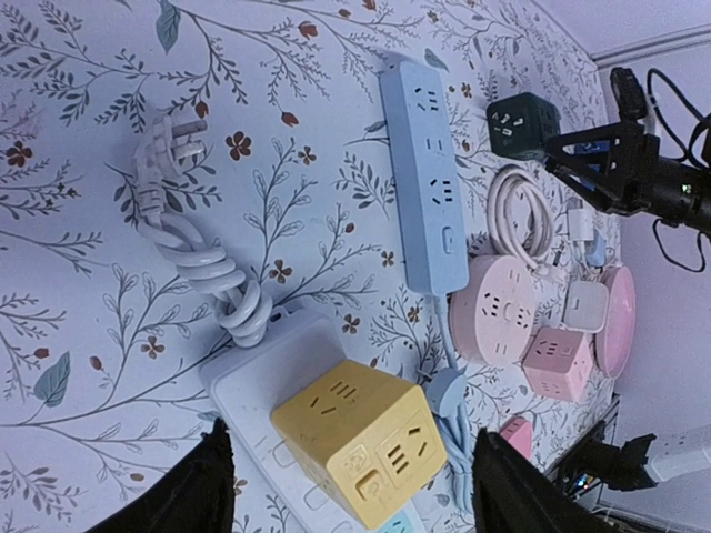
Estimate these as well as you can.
Which one's nearer, the surface at (169, 401) or the surface at (666, 258)? -> the surface at (169, 401)
camera to the surface at (174, 386) distance pls
Measure in m. Round it. -> ~0.19m
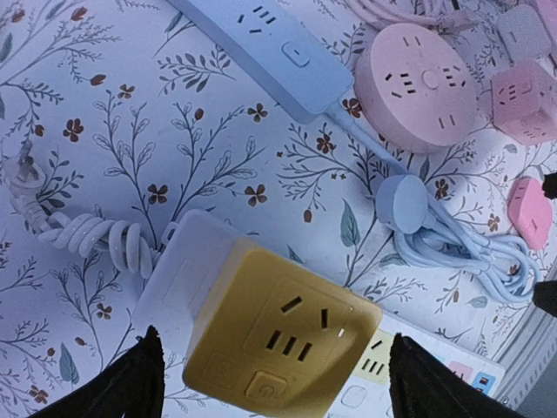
Which one's nearer, the surface at (89, 151) or the surface at (231, 368)? -> the surface at (231, 368)
camera to the surface at (42, 69) distance pls
Measure in m. Round it. -> ~0.16m
